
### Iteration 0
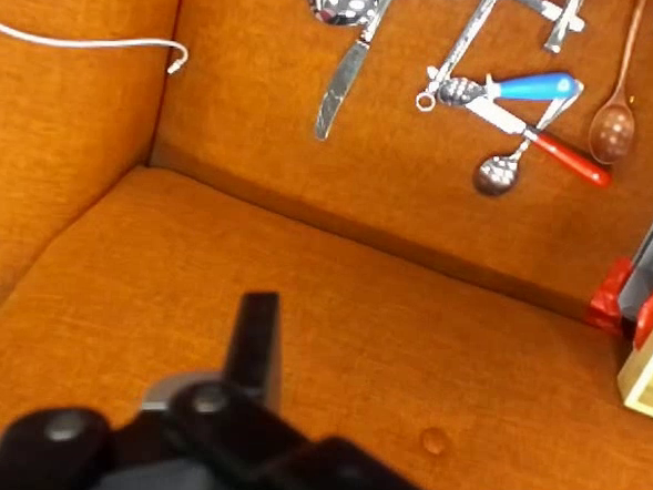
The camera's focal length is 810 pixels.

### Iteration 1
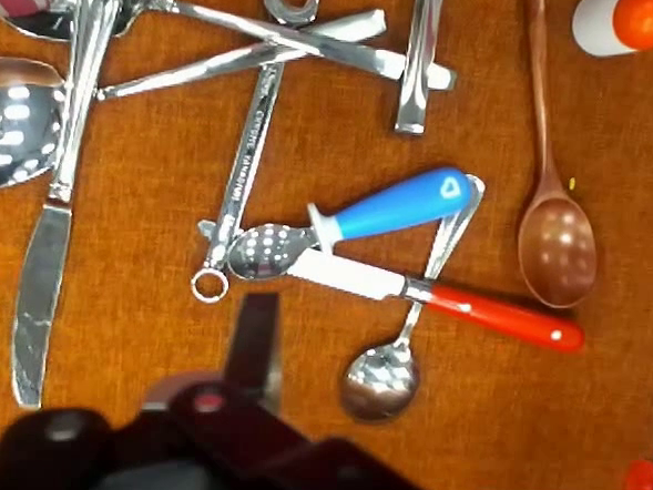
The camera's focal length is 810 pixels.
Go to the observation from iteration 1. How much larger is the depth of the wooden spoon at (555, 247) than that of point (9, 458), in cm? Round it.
Around 34 centimetres.


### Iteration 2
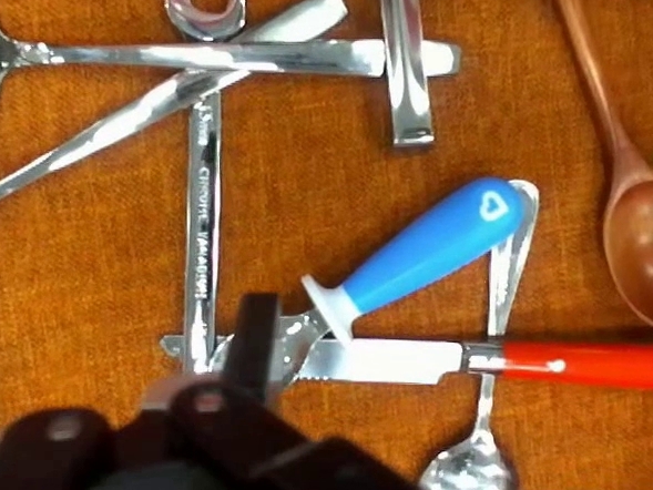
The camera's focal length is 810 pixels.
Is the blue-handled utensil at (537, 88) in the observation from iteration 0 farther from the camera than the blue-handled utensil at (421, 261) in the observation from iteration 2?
Yep.


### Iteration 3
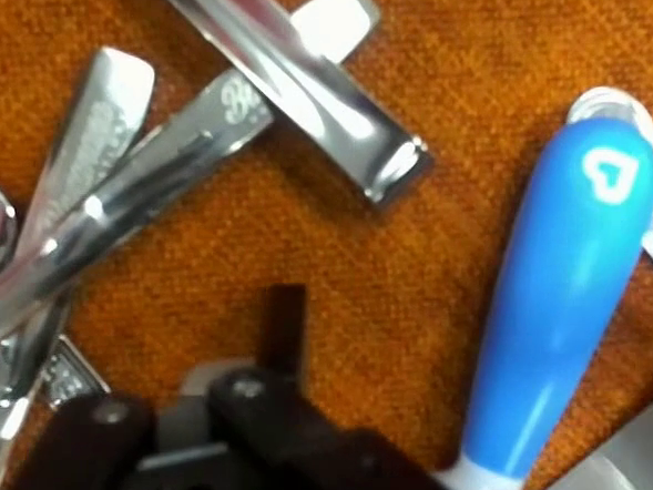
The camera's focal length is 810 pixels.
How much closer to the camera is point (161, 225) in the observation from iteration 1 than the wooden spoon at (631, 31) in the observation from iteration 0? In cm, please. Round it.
33 centimetres.


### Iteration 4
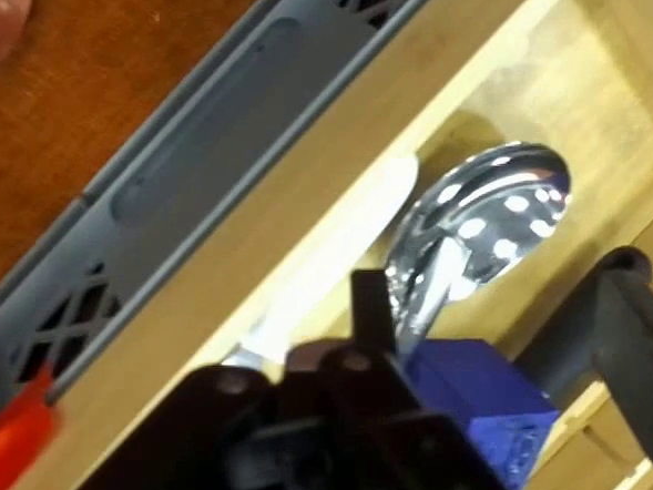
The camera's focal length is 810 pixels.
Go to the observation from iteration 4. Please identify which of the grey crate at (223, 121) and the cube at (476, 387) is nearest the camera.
The cube.

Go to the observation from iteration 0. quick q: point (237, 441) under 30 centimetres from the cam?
Yep.

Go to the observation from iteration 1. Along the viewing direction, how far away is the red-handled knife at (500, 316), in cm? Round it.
Around 44 centimetres.

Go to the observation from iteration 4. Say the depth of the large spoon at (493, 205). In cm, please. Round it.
Around 28 centimetres.

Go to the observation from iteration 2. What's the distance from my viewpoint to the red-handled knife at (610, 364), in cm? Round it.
Around 31 centimetres.

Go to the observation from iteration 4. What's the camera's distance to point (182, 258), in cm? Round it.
Around 29 centimetres.

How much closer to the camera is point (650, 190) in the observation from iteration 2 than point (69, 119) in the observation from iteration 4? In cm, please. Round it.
5 centimetres.

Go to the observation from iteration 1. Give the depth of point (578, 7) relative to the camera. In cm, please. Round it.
Around 42 centimetres.

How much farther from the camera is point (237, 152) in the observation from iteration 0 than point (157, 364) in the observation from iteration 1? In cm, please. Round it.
45 centimetres.

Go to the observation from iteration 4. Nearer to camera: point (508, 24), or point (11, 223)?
Point (508, 24).

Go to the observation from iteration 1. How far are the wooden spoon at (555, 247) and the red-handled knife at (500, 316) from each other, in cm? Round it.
Around 5 centimetres.

